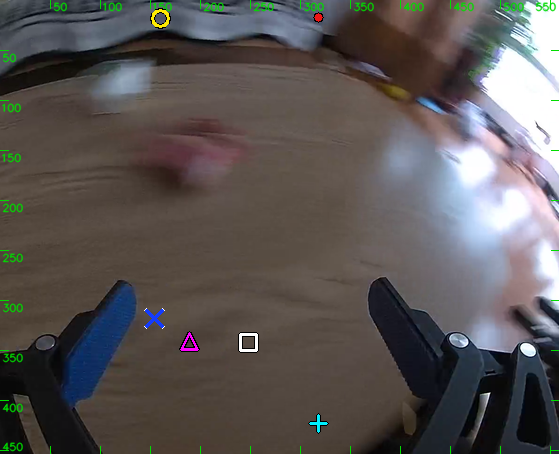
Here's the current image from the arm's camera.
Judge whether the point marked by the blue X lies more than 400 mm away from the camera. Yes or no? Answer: No.
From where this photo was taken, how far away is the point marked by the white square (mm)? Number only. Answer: 191
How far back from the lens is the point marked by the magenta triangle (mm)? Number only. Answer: 178
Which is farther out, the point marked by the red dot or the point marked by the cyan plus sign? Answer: point marked by the red dot
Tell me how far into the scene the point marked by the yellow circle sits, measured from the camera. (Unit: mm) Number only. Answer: 646
